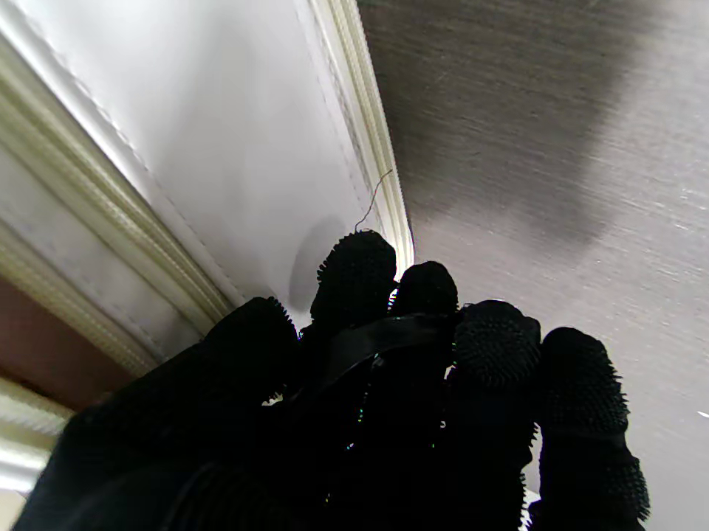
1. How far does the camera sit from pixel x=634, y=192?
roughly 110 millimetres
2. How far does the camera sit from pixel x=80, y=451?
roughly 65 millimetres
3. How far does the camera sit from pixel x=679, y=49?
roughly 82 millimetres
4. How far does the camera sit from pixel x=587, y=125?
roughly 103 millimetres
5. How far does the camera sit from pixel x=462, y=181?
roughly 136 millimetres
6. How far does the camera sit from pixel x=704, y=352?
roughly 144 millimetres
